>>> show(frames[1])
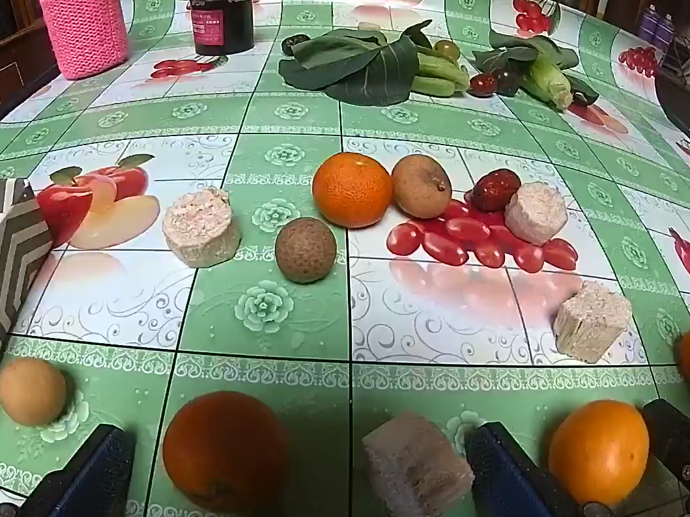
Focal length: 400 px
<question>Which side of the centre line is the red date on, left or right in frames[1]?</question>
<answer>right</answer>
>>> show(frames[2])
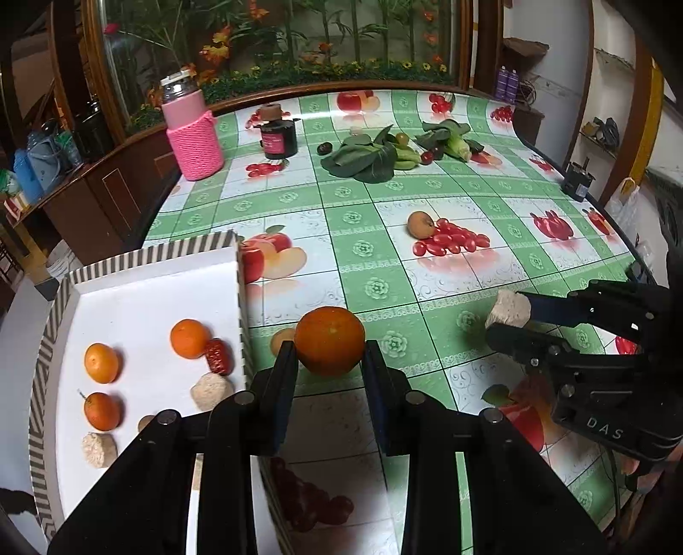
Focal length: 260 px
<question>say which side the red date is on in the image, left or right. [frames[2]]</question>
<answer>left</answer>
